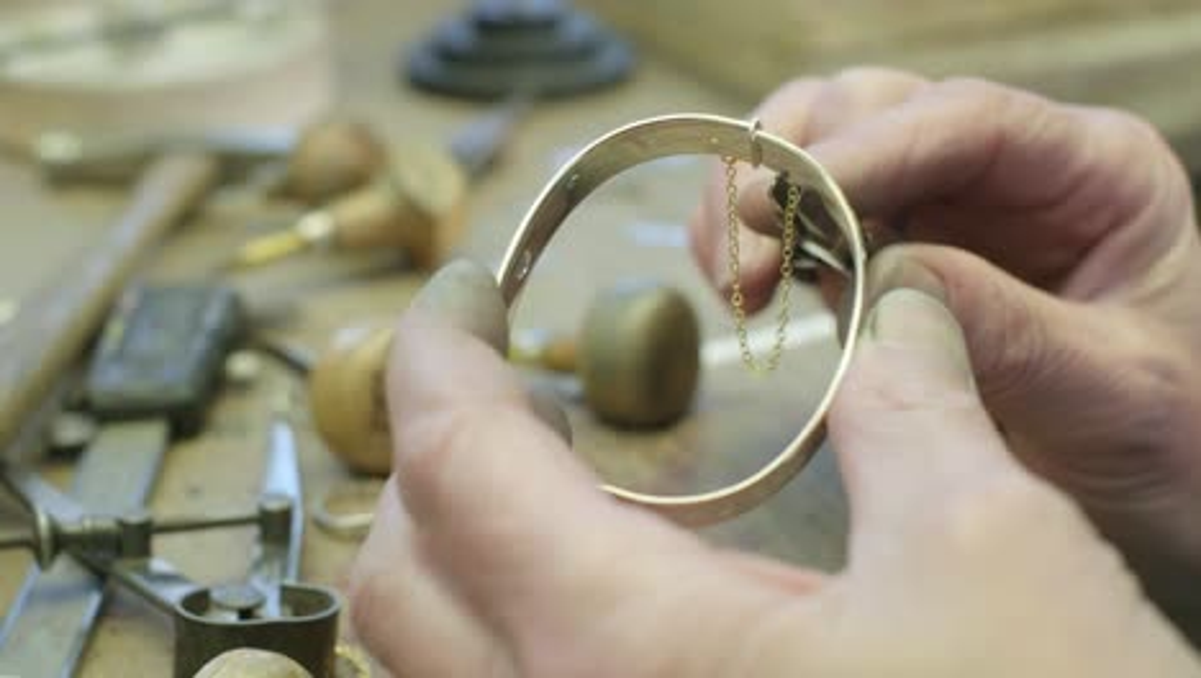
The real-world width of the round metal bangle @ <714, 145> is close to 0.07 m.
Measured across, the small metal component @ <814, 234> comes to 0.01 m.
A string stretched from the small metal component @ <814, 234> to the round metal bangle @ <714, 145> would measure 0.04 m.
Relative to the camera, the round metal bangle @ <714, 145> sits at a depth of 0.43 m.
The gold chain @ <737, 270> sits 0.48 m from the camera.
The distance from the camera to the small metal component @ <814, 234> is 0.46 m.
